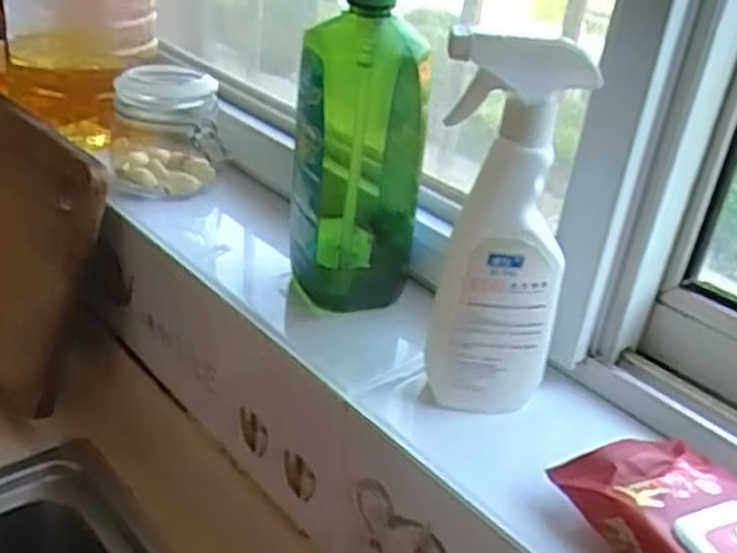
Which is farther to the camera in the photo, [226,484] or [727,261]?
[727,261]

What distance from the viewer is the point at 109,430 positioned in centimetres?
82.0

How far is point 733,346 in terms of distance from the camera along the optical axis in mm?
541

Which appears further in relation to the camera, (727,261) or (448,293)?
(727,261)

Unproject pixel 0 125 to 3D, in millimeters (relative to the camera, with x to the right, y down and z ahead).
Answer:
(-345, -142, 738)

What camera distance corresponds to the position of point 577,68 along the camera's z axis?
43.2cm

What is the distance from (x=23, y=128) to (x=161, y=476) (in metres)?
0.352

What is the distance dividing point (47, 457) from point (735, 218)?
2.730 ft

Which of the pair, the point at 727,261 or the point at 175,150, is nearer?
the point at 175,150

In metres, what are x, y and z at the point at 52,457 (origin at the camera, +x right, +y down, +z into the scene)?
(-0.292, 0.167, 0.727)

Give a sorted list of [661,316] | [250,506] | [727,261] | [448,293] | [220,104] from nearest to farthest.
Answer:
1. [448,293]
2. [661,316]
3. [250,506]
4. [220,104]
5. [727,261]

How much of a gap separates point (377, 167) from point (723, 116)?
28.2cm

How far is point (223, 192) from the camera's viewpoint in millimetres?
775

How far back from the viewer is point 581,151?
0.514 m

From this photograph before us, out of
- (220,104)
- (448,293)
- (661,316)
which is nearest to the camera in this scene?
(448,293)

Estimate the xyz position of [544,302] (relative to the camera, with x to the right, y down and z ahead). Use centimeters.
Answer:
(10.9, 1.6, 48.6)

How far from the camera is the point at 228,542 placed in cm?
67.5

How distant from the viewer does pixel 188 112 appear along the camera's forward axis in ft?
2.364

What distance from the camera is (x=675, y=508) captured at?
1.340 ft

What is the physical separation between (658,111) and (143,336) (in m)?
0.498

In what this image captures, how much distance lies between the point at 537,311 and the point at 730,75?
0.188 metres

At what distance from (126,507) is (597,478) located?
441 mm

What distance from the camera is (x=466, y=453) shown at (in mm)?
498
